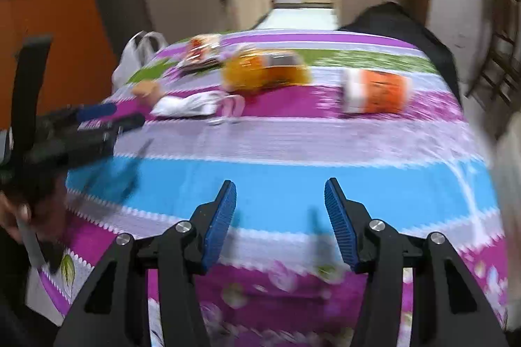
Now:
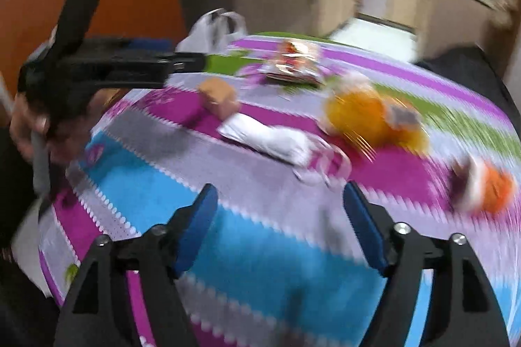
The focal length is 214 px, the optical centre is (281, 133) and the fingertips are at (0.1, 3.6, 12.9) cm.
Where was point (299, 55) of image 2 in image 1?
[202, 46]
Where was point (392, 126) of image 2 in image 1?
[269, 69]
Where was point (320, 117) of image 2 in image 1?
[221, 82]
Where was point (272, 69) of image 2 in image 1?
[184, 63]
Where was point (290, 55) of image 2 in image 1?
[195, 49]
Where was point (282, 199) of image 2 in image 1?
[201, 140]
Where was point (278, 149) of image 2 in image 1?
[191, 108]
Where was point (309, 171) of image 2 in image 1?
[217, 117]
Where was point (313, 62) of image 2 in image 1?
[213, 48]
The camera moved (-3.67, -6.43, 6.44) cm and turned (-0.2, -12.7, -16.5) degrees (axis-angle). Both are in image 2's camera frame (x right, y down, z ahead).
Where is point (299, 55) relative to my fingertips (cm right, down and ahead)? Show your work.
In image 1: (202, 46)
Lens distortion: too large to triangulate
Depth ≈ 27.1 cm
Right of the camera ≈ 2.4 cm
Down from the camera ≈ -10.3 cm
Offset = (right, down, depth) - fingertips = (2.4, -10.3, 27.1) - (0.1, 3.6, 12.9) = (2.3, -13.9, 14.2) cm
Between the fingers? no
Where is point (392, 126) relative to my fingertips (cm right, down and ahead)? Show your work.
In image 1: (269, 69)
Lens distortion: too large to triangulate
Depth ≈ 17.4 cm
Right of the camera ≈ 10.0 cm
Down from the camera ≈ -0.6 cm
Offset = (right, down, depth) - fingertips = (10.0, -0.6, 17.4) - (0.1, 3.6, 12.9) = (9.9, -4.2, 4.5) cm
Between the fingers? no
